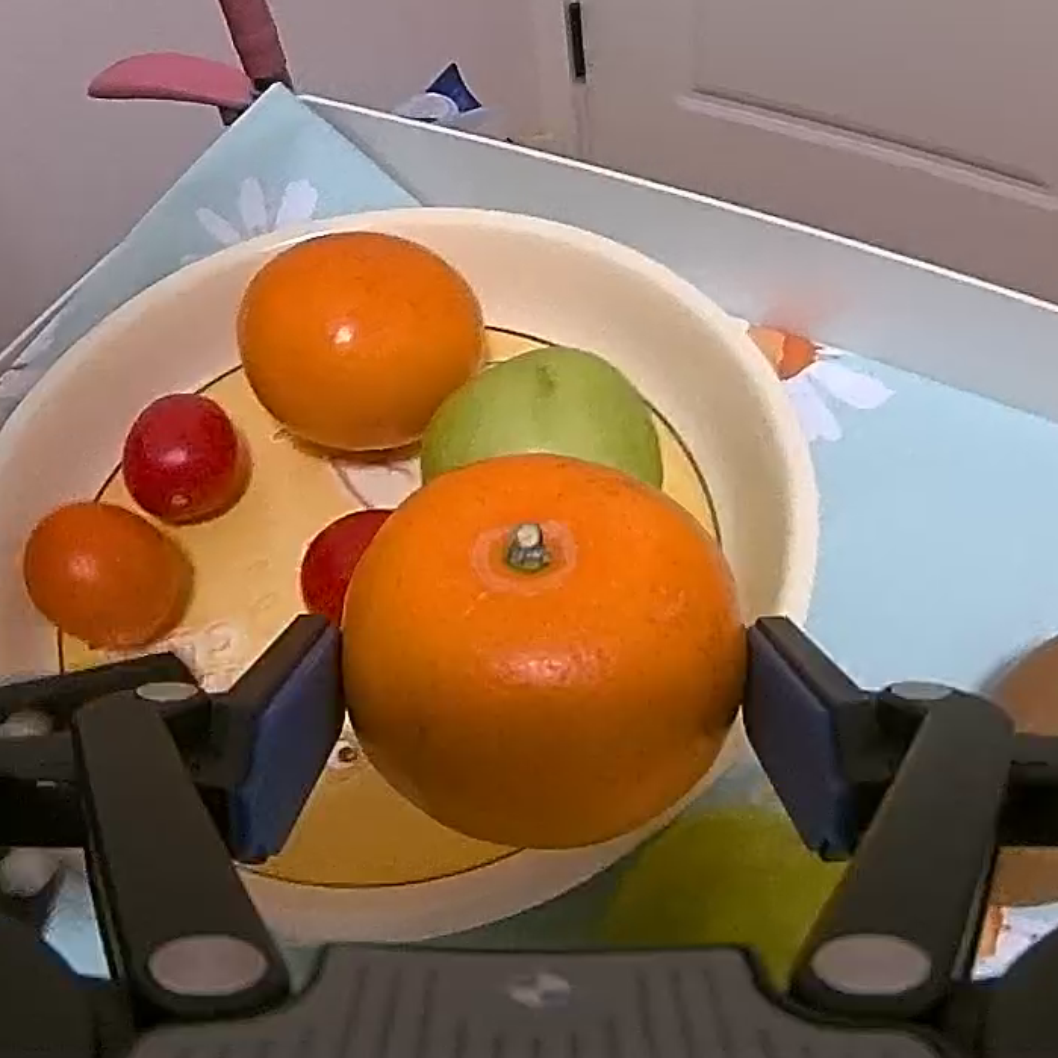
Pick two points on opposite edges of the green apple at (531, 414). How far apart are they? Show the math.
True span: about 4.5 cm
Opposite edges: (437, 411), (652, 418)
Span in the image = sqrt((652 - 437)^2 + (418 - 411)^2) = 215 px
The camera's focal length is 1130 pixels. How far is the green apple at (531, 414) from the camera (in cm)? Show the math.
Distance = focal length * true span / span in the image = 1130 * 4.5 / 215 = 23.7 cm
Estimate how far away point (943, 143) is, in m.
1.22
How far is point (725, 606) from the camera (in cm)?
13.4
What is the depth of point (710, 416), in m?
0.27
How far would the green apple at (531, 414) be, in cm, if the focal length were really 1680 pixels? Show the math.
Distance = focal length * true span / span in the image = 1680 * 4.5 / 215 = 35.2 cm
